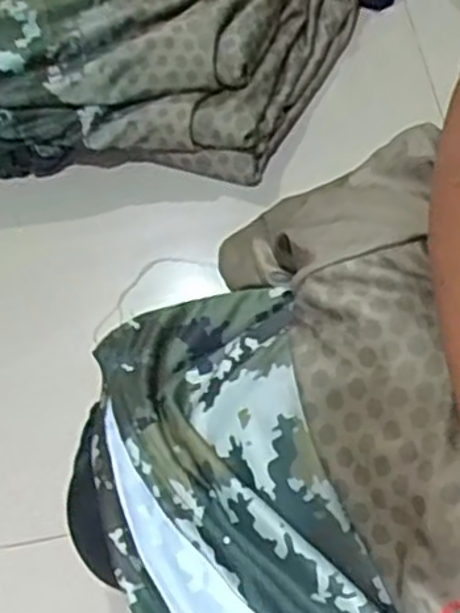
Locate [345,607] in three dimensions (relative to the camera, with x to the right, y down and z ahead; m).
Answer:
(0.062, 0.164, 0.405)

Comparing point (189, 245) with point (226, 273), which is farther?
point (189, 245)

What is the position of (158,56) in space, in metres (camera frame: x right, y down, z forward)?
(-0.056, -0.209, 0.714)

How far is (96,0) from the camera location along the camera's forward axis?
75.2 cm

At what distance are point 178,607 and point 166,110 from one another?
44.4cm

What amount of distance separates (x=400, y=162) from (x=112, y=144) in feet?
0.974

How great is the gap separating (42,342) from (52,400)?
5.2 cm

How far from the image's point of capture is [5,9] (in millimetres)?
719

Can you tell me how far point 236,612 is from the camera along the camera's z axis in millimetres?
439

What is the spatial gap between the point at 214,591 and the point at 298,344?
15.1 cm

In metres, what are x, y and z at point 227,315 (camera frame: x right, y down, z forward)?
(0.000, 0.008, 0.522)

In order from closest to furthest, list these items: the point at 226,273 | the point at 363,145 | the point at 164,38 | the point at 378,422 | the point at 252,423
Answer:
the point at 378,422, the point at 252,423, the point at 226,273, the point at 164,38, the point at 363,145

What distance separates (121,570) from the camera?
45.6 centimetres

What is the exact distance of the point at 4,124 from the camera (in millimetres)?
726

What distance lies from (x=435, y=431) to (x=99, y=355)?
0.249 metres

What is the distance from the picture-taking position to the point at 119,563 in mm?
458

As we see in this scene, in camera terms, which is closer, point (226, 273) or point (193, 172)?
point (226, 273)

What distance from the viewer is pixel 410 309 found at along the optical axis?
41.9 centimetres

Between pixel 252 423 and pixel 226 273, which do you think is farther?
pixel 226 273

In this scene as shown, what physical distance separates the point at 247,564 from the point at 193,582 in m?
0.040

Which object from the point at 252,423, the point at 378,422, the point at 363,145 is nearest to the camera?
the point at 378,422

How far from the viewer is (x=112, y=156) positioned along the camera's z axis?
30.08 inches

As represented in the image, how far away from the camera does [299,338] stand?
0.447 m
